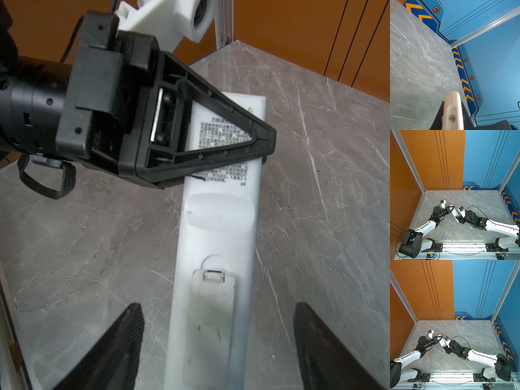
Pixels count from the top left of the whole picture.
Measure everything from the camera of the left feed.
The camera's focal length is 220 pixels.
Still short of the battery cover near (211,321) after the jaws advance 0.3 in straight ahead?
Yep.
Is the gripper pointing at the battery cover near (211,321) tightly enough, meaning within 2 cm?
Nope.
